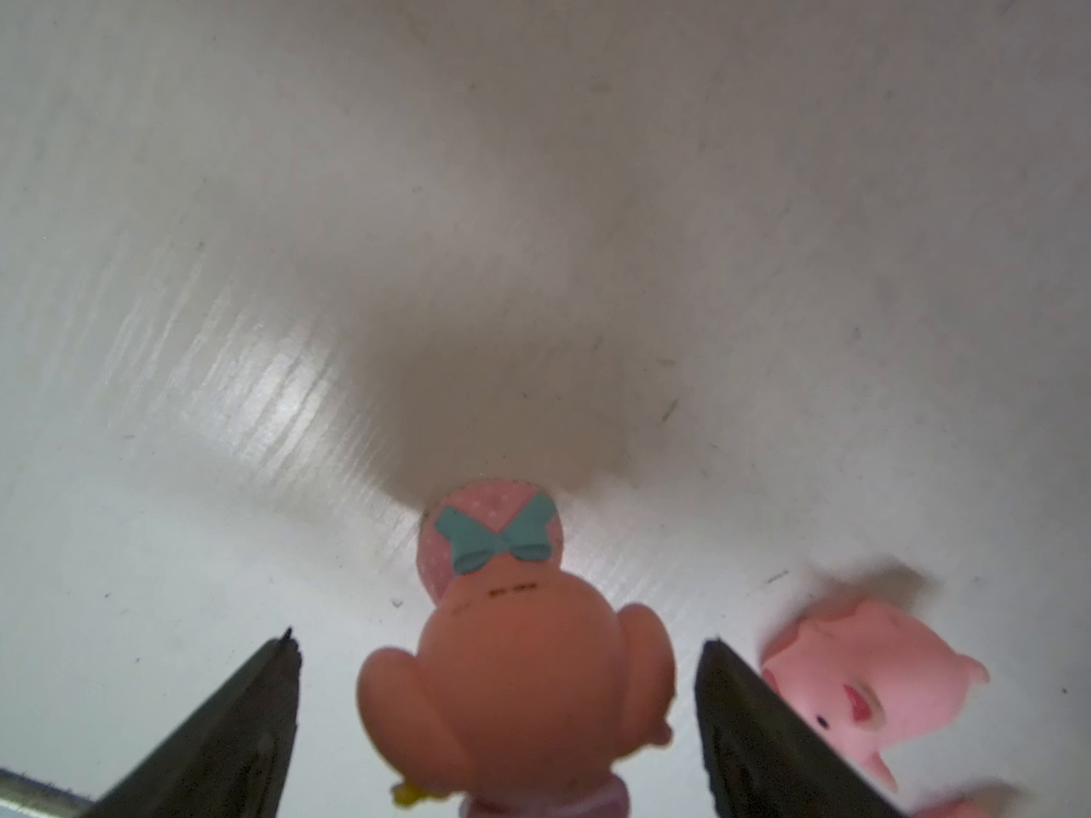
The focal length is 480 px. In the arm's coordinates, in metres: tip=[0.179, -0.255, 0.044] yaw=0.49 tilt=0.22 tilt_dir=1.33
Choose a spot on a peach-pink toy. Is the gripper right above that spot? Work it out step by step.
Peach-pink toy: at (518, 681)
Spot straight below the gripper: (496, 666)
Gap right in the picture ≈ 0.001 m
Gap up in the picture ≈ 0.012 m (as if seen from straight overhead; perspective puts the point's pixel below the landing spot)
Picture right, in the arm's axes = (cos(yaw), sin(yaw)) = (cos(0.49), sin(0.49)) = (0.882, 0.471)
Picture up, in the arm's axes = (-sin(yaw), cos(yaw)) = (-0.471, 0.882)
Move = gap right · picture right + gap up · picture up = 0.001 · (0.882, 0.471) + 0.012 · (-0.471, 0.882) = (-0.005, 0.011) m
New position = tip + move = (0.179, -0.255) + (-0.005, 0.011) = (0.174, -0.244) m
Distance to move = √((-0.005)² + 0.011²) = 0.012 m
Lined up (within 0.02 m)? 0.012 < 0.02, so yes
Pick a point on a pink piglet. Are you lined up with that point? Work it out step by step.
Pink piglet: at (870, 681)
Spot straight below the gripper: (496, 666)
Gap right in the picture ≈ 0.097 m
Gap up in the picture ≈ -0.026 m
Picture right, in the arm's axes = (cos(yaw), sin(yaw)) = (cos(0.49), sin(0.49)) = (0.882, 0.471)
Picture up, in the arm's axes = (-sin(yaw), cos(yaw)) = (-0.471, 0.882)
Move = gap right · picture right + gap up · picture up = 0.097 · (0.882, 0.471) + (-0.026) · (-0.471, 0.882) = (0.098, 0.023) m
New position = tip + move = (0.179, -0.255) + (0.098, 0.023) = (0.277, -0.232) m
Distance to move = √(0.098² + 0.023²) = 0.101 m
Lined up (within 0.02 m)? 0.101 ≥ 0.02, so no
